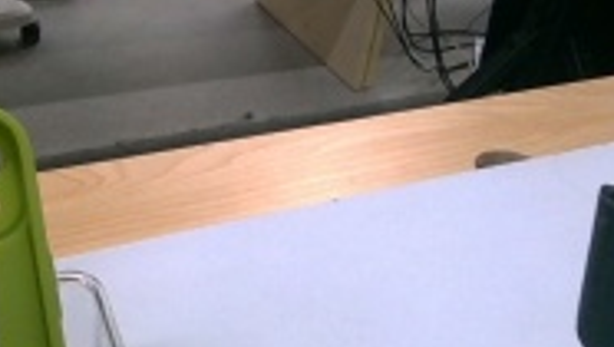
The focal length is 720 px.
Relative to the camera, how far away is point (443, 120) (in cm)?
52.2

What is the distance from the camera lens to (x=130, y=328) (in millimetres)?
297

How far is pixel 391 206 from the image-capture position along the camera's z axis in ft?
1.29

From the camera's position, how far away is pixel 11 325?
0.654 feet

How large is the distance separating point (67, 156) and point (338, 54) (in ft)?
2.56

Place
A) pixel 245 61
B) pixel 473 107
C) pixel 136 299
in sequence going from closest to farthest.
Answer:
pixel 136 299 < pixel 473 107 < pixel 245 61

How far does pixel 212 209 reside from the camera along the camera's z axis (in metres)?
0.40

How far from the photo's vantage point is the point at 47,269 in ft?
0.66

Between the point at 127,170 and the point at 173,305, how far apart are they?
0.423ft

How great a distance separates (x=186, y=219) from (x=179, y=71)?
1.48m

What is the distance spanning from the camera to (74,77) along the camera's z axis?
1709mm

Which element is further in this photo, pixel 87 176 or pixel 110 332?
pixel 87 176

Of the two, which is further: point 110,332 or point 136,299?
point 136,299

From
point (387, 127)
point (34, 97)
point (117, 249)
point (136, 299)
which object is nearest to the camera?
point (136, 299)

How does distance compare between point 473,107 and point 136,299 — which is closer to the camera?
point 136,299

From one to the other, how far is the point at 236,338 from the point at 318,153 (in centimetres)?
18.3

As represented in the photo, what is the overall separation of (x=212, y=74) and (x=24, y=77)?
1.537 feet

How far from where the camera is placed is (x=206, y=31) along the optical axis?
6.609 feet

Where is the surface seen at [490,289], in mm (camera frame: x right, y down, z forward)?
(85, 55, 354)

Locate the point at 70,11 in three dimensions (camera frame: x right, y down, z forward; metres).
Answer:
(-0.683, -0.468, 2.002)

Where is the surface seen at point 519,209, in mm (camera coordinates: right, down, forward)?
(114, 20, 411)

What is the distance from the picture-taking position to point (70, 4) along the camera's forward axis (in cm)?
202.8

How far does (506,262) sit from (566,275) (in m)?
0.03
